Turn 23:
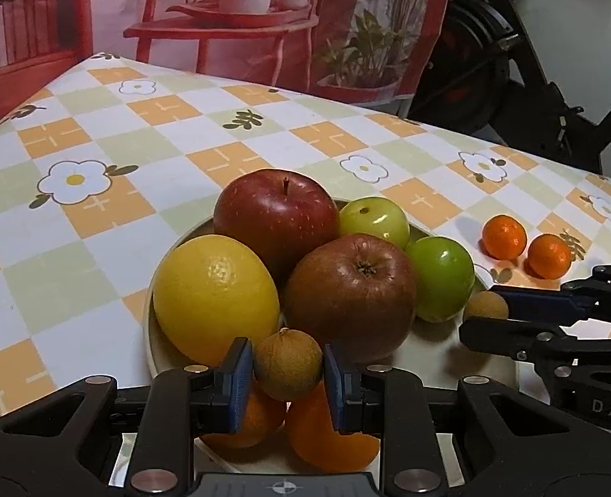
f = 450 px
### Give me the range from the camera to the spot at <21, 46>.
It's 53.4 centimetres away.

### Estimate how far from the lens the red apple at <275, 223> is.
It's about 21.7 centimetres away.

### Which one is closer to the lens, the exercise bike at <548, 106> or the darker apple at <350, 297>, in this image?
I'd say the darker apple.

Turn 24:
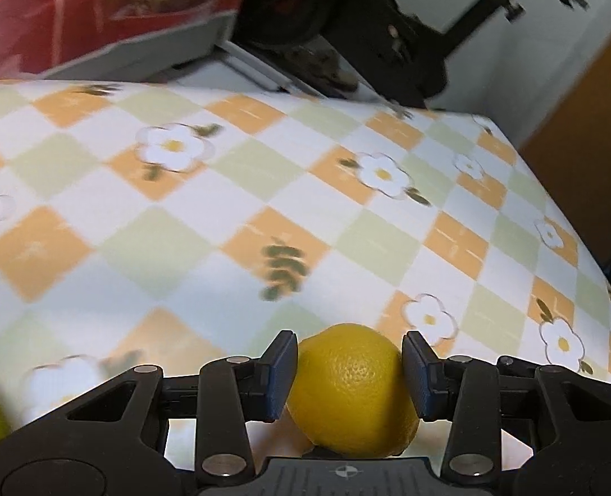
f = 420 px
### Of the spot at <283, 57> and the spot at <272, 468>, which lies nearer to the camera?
Closer: the spot at <272, 468>

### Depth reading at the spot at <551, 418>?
The camera is 6.7 centimetres from the spot at <551, 418>.

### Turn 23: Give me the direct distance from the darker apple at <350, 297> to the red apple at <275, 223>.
Somewhere around 5.5 centimetres.

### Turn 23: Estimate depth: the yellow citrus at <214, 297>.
It's roughly 17.9 centimetres from the lens.

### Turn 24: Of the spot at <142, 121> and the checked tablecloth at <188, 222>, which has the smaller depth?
The closer one is the checked tablecloth at <188, 222>.

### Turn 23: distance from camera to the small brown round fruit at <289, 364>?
Roughly 14.1 centimetres.

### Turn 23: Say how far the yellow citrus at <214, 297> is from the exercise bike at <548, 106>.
I'd say 115.7 centimetres.

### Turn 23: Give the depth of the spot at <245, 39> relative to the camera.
Looks like 83.4 centimetres.

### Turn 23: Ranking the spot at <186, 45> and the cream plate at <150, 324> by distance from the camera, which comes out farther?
I'd go with the spot at <186, 45>.

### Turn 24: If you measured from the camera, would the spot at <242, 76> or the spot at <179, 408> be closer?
Should be the spot at <179, 408>.

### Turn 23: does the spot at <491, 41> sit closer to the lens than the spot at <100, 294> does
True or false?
false

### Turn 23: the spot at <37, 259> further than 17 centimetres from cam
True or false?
true

